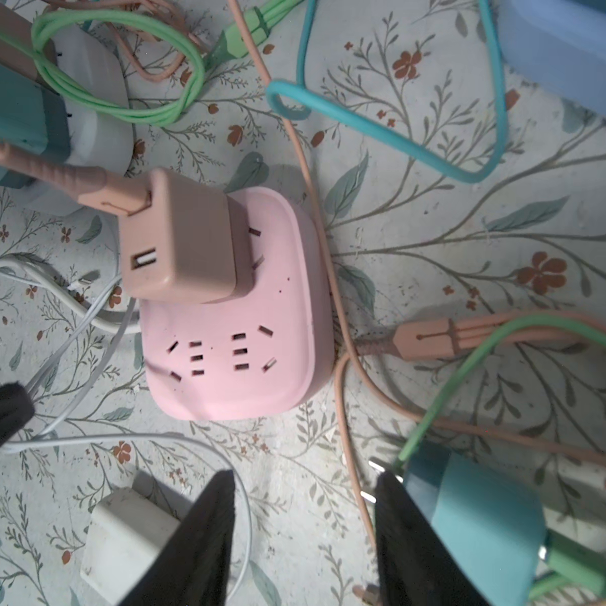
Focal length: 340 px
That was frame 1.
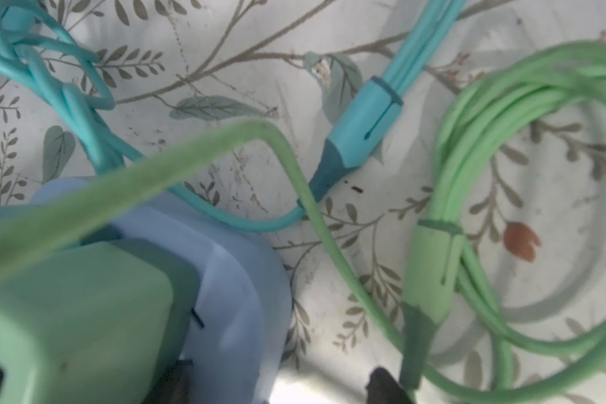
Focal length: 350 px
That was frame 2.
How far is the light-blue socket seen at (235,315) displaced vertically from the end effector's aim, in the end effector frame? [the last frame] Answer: 1.9 centimetres up.
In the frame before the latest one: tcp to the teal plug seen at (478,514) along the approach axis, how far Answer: Around 1.0 centimetres.
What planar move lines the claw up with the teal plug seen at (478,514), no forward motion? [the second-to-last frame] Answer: 6.0 centimetres right and 2.7 centimetres down.
